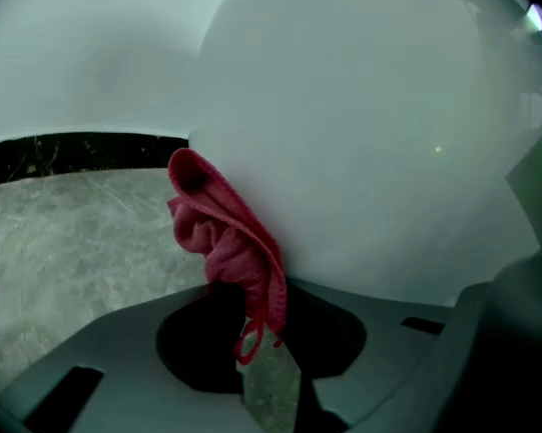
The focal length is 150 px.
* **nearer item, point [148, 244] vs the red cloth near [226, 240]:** The red cloth near [226, 240].
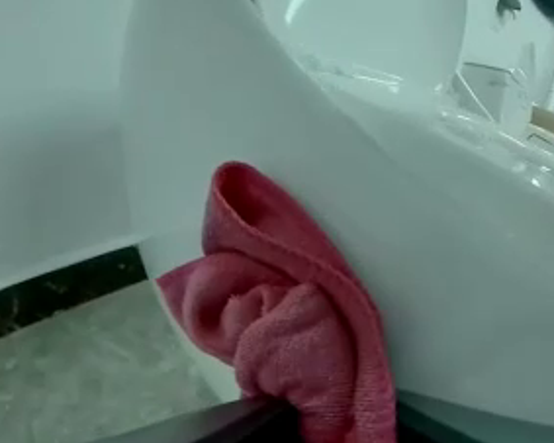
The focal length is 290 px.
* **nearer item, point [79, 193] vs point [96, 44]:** Point [96, 44].
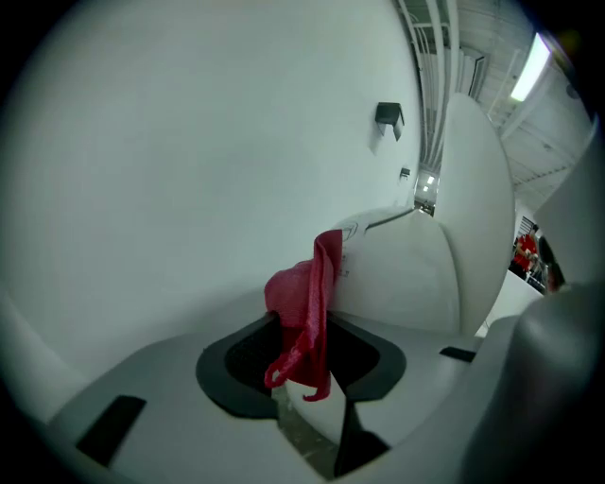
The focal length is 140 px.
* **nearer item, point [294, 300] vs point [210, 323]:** Point [294, 300].
